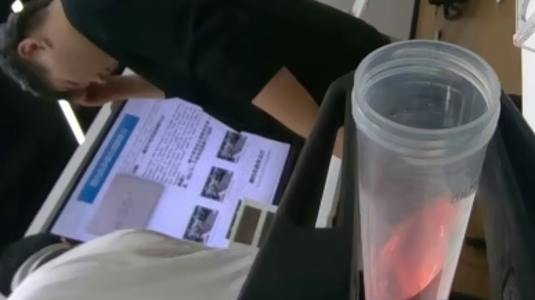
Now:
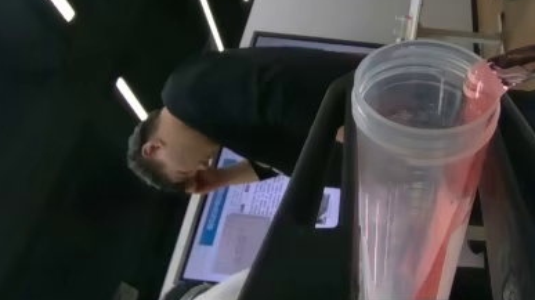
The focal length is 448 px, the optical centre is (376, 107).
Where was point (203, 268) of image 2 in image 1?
[76, 228]
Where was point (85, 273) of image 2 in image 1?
out of view
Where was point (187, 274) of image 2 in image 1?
[54, 230]
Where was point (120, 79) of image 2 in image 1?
[20, 2]
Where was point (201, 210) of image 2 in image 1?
[87, 164]
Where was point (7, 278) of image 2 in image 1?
out of view
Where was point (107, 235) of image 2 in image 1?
out of view
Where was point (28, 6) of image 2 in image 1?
out of view
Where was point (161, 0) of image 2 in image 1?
out of view
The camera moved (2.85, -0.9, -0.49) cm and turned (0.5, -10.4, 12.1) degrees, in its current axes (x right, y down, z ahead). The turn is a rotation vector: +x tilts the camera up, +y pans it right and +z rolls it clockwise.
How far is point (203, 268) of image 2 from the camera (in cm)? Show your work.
Match in image 1: (76, 228)
Lens distortion: small
Corrected for the turn = (76, 228) rotated by (-0.5, 10.4, -12.1) degrees = (209, 268)
Parallax in x = 209 − 203 = 6 px, too small to triangulate
Depth by eye ≈ 272.8 cm
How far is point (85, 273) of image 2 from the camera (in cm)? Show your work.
Match in image 1: out of view, so can't triangulate
Depth by eye ≈ 359.1 cm
